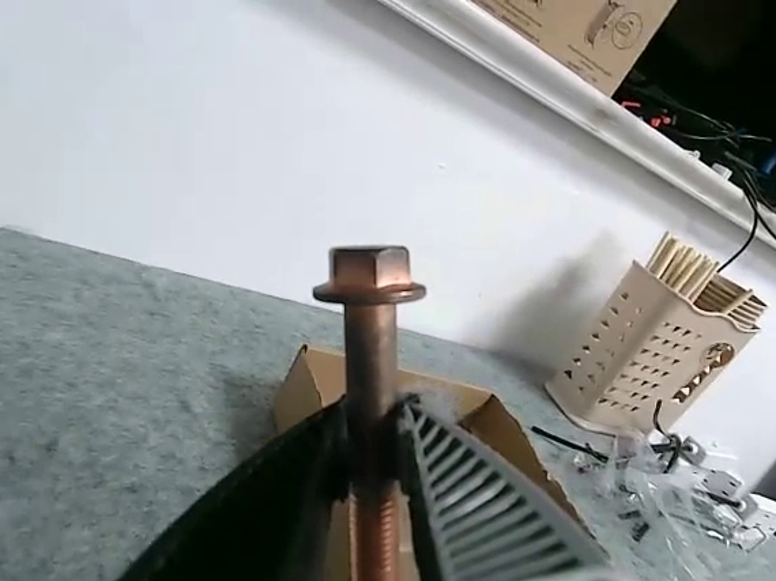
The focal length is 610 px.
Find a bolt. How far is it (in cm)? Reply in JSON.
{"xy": [370, 340], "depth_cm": 10.9}
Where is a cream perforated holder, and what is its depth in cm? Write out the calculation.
Position in the image: (656, 349)
Endpoints: (590, 428), (715, 273)
Size in the image = √((715 − 590)² + (428 − 273)²) = 199 px
Physical size ≈ 19.1 cm
Distance from the camera = focal length × physical size ÷ size in the image = 610 × 19.1 ÷ 199 = 58.5 cm
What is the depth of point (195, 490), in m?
0.293
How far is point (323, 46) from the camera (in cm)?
42.6
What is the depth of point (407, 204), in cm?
52.0
